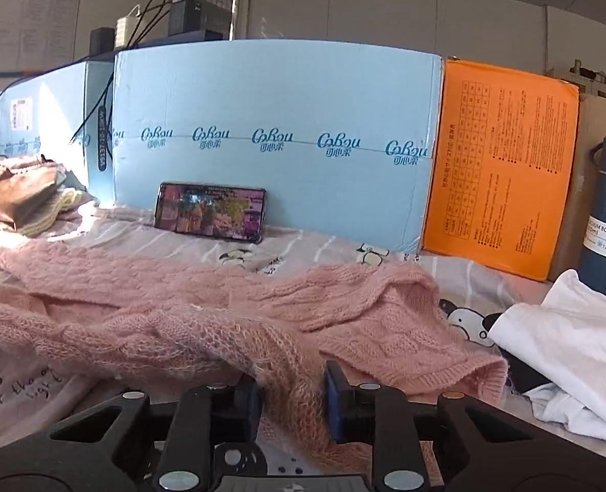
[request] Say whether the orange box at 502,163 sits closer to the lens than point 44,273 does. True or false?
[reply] false
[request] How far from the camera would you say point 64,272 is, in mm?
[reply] 327 millimetres
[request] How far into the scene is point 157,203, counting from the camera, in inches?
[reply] 20.6 inches
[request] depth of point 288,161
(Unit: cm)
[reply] 49.4 centimetres
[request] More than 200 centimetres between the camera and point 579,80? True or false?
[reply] true
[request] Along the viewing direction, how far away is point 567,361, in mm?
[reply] 207 millimetres
